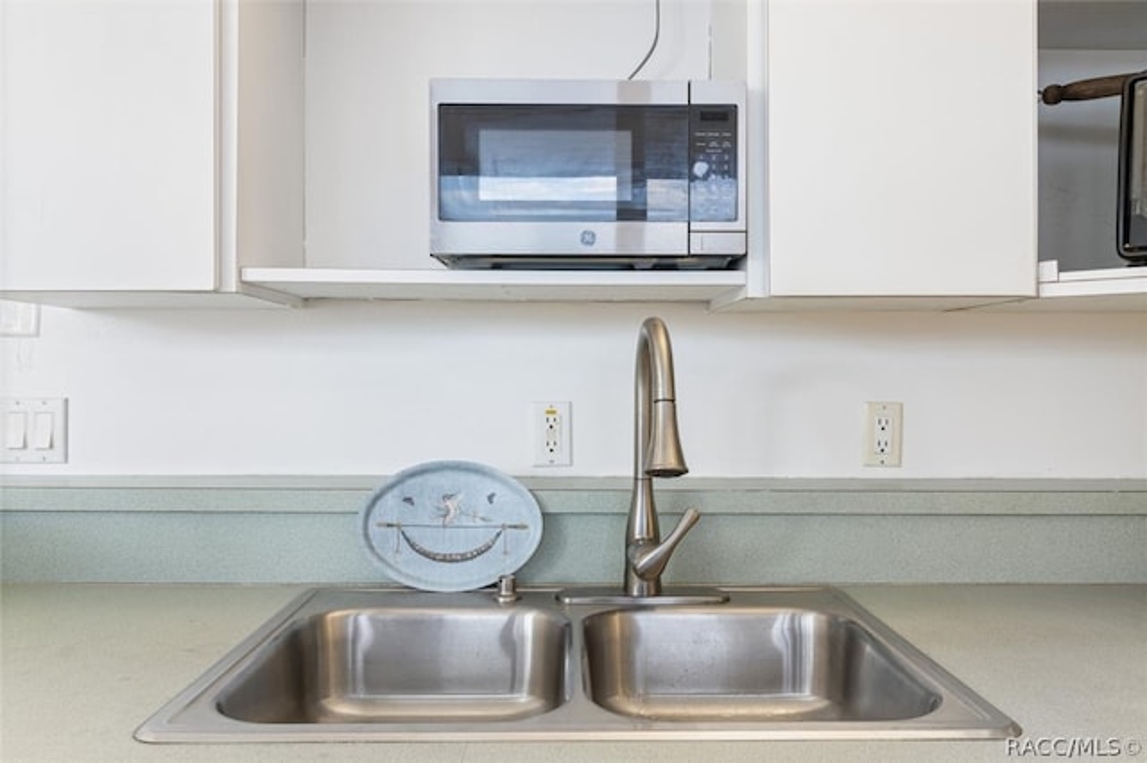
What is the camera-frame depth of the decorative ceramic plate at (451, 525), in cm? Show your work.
Opposite edges: (359, 525), (544, 525)
True span parallel to the image plane ≈ 28.9 cm
Span in pixels = 544 - 359 = 185 px
Focal length ≈ 880 px
Depth = focal length * true span / span in pixels = 880 * 28.9 / 185 = 137.5 cm
